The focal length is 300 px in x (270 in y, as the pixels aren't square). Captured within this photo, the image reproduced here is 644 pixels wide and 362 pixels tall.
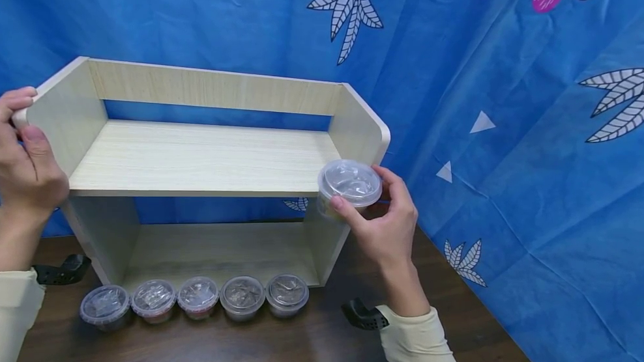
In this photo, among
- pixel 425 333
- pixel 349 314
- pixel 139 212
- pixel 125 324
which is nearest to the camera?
pixel 425 333

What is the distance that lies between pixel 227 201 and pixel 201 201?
60 millimetres

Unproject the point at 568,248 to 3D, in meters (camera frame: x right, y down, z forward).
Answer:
(0.413, 0.127, 0.535)

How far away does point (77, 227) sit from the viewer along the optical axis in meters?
0.371

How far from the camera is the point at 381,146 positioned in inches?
15.82

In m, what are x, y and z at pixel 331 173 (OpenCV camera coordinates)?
(0.011, -0.011, 0.373)

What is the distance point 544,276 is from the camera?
22.46 inches

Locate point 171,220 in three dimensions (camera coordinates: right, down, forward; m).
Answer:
(-0.351, 0.101, 0.666)

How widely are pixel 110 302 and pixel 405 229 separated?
0.473 m

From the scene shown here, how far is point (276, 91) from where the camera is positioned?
1.663 ft

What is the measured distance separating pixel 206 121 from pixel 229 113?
4.5cm

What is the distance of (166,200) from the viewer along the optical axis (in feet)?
2.070

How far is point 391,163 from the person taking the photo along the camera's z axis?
2.510 feet

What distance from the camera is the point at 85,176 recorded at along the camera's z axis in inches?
13.83

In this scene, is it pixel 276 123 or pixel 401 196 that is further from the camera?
pixel 276 123

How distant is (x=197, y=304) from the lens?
18.69 inches

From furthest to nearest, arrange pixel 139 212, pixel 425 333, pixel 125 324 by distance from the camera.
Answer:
1. pixel 139 212
2. pixel 125 324
3. pixel 425 333

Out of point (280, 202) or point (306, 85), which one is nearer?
point (306, 85)

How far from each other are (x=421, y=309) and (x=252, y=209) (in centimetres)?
48.1

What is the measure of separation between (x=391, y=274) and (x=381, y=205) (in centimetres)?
11.2

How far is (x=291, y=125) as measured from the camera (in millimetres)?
616

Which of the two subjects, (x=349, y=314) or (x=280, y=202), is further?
(x=280, y=202)

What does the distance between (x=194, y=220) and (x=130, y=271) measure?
0.185 metres
